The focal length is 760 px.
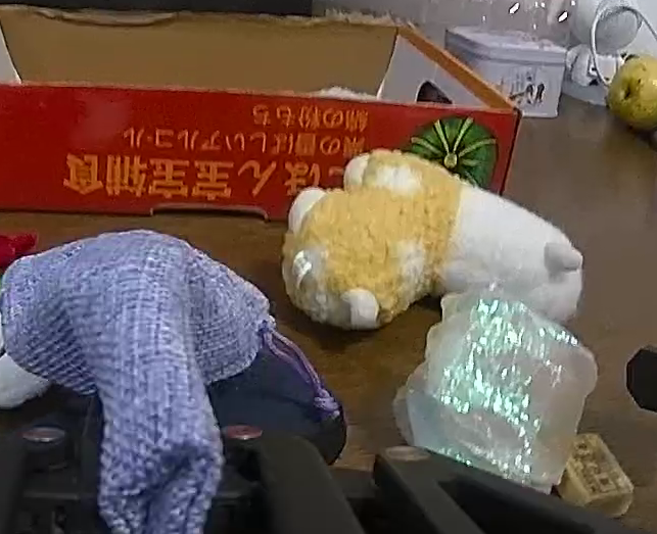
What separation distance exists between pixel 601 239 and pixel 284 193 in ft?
0.654

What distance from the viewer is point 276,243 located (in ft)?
1.246

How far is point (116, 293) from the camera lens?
0.130 metres

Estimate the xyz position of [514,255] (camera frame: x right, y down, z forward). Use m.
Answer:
(0.079, -0.004, 0.316)

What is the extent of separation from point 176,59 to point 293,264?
32.5cm

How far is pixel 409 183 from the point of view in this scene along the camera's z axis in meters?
0.326

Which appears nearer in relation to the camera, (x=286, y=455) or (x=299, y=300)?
(x=286, y=455)

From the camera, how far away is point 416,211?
1.039ft

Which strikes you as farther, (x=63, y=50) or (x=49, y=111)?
(x=63, y=50)

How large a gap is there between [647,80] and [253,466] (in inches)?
25.74

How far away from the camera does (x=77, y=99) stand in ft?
1.130

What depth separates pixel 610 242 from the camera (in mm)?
444

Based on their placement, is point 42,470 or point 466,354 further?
point 466,354

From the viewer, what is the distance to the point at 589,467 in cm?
24.2

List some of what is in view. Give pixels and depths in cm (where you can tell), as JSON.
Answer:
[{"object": "green fruit", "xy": [643, 91], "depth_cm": 64.6}, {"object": "tin", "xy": [505, 68]}, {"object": "dark case", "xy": [290, 405]}, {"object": "purple knit pouch", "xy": [127, 319], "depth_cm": 12.2}]

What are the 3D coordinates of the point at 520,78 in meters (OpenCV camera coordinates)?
(0.175, -0.161, 0.648)

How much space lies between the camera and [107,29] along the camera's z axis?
0.542 meters
